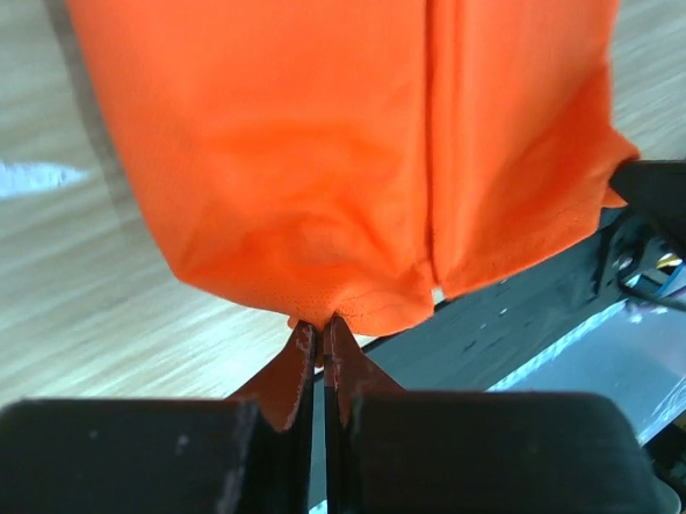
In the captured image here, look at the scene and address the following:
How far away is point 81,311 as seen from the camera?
0.497 ft

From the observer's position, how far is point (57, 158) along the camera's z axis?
0.13 m

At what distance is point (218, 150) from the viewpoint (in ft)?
0.47

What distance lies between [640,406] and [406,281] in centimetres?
57.3

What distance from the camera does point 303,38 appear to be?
0.488ft

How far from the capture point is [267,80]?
14.8cm

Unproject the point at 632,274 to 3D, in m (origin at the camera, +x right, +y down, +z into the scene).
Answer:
(0.226, 0.014, 0.358)

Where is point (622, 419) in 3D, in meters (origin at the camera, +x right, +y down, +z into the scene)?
(0.021, 0.012, 0.034)

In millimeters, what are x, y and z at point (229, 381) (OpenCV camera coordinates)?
(-51, 56, 202)

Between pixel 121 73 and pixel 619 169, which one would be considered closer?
pixel 121 73

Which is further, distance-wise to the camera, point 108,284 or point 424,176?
point 424,176

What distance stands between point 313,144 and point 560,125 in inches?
4.96

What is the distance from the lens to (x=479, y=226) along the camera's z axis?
0.719 ft

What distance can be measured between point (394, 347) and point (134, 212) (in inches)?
6.26

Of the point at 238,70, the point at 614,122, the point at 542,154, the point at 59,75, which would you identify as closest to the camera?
the point at 59,75

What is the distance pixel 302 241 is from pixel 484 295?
0.15 m

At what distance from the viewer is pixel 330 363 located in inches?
3.96

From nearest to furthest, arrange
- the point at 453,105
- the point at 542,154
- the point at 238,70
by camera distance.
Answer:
the point at 238,70 < the point at 453,105 < the point at 542,154

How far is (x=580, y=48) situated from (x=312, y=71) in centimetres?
13.3

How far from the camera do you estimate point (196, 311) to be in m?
0.18

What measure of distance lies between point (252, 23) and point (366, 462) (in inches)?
5.45

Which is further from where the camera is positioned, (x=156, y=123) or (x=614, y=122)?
(x=614, y=122)

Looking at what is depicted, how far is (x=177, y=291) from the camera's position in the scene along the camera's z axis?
0.17 m
